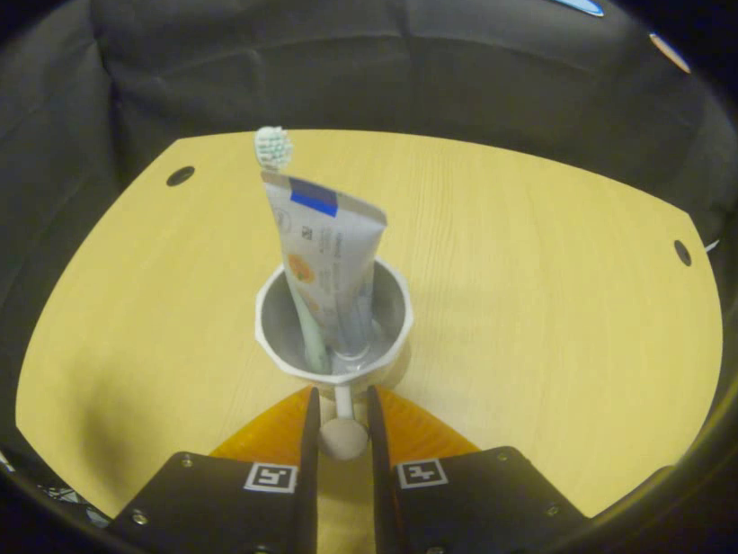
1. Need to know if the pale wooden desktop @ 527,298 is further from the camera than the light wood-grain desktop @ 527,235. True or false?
False.
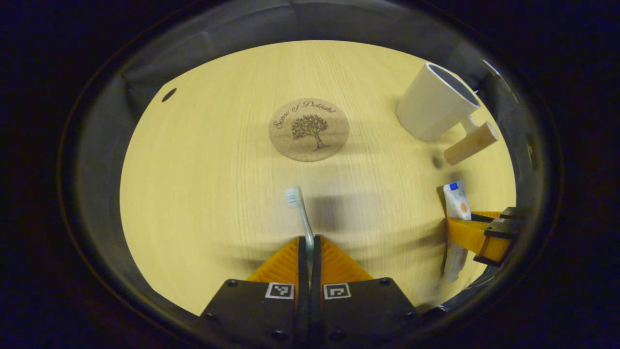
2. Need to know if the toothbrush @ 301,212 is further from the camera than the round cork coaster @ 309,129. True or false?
False.
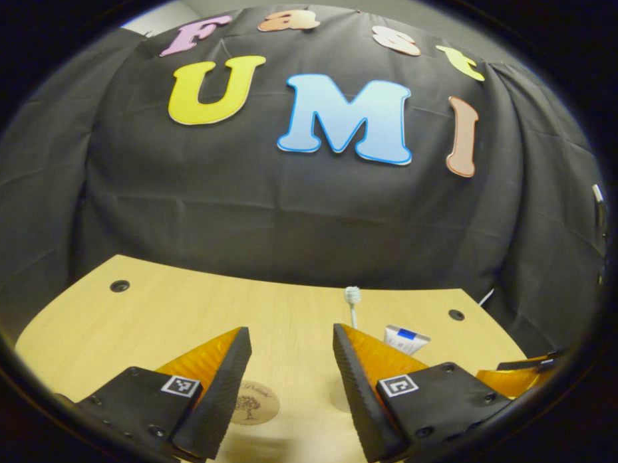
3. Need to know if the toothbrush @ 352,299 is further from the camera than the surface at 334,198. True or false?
False.
